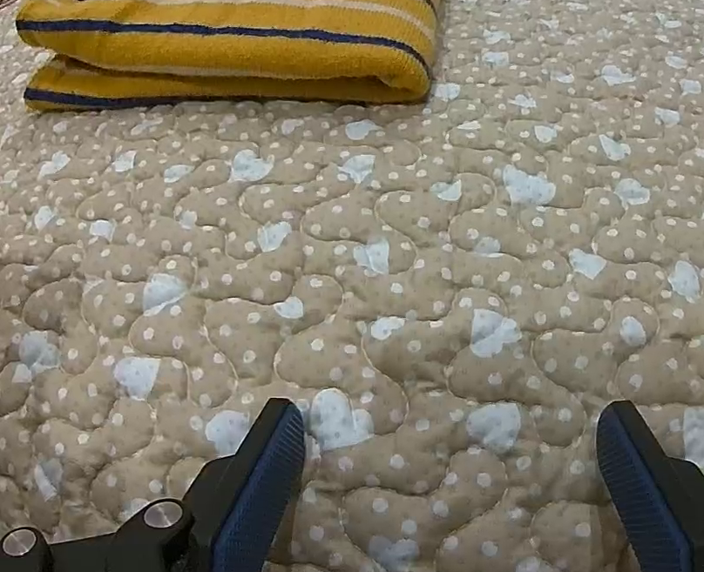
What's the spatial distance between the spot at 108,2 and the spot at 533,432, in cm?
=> approx 25.6 centimeters
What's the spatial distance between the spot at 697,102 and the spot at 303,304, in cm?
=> approx 19.7 centimeters
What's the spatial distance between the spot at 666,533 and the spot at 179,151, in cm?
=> approx 20.0 centimeters
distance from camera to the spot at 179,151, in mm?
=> About 201 millimeters from the camera.
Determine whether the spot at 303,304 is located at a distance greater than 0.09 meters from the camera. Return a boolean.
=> true
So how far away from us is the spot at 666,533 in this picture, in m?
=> Somewhere near 0.069 meters.
